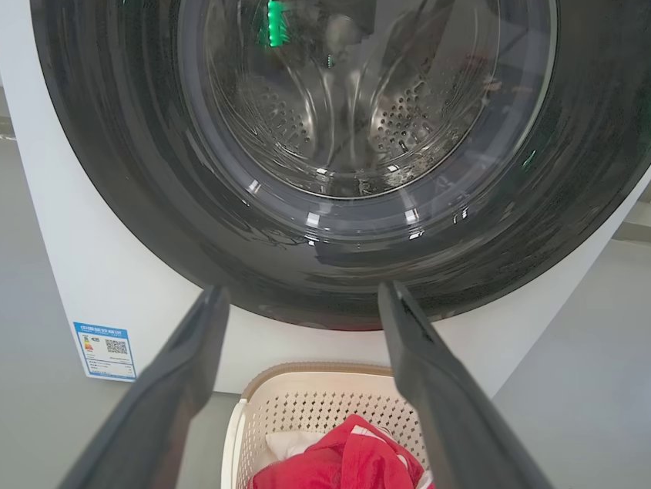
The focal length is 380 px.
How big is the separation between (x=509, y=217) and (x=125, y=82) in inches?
12.79

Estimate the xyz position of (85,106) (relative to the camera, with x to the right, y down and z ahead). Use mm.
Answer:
(-174, -100, 260)

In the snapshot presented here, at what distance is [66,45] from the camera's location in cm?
23.7

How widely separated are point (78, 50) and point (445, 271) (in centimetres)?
33.9

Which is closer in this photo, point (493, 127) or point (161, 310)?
point (493, 127)

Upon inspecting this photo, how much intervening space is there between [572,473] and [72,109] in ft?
2.391

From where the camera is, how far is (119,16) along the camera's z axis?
0.239 m

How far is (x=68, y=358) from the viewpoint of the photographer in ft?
1.779

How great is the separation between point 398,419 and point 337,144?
1.200 ft

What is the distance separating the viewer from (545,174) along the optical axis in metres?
0.303

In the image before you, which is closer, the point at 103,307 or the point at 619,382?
the point at 103,307

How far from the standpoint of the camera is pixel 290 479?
1.314 ft

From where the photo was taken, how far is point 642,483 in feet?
1.763

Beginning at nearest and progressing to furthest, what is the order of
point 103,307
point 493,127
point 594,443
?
point 493,127 < point 103,307 < point 594,443

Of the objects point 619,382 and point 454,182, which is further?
point 619,382

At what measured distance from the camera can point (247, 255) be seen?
34.9cm

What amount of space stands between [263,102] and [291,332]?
0.263 m

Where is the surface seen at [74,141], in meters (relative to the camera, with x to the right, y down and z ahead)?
(-0.193, -0.079, 0.276)

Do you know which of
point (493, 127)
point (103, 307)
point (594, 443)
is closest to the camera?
point (493, 127)

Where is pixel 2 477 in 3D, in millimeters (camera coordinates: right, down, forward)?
(-367, 265, 412)

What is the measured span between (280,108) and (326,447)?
0.356 metres

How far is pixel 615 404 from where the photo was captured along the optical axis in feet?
2.138

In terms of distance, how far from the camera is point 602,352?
759 mm
